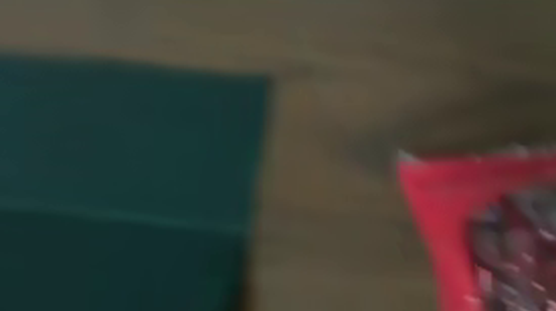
Input: From pixel (393, 33), how far is pixel (441, 235) in mm? Roughly is fine. Leave out the unit.
Output: 106
Input: What's the z-distance of pixel (441, 235) from the camera in mm? Roughly is fine. Leave out the unit.
Output: 280
Input: How far is pixel (459, 259) located from pixel (215, 25) in mm? Roughly is fine. Leave out the unit.
Output: 167
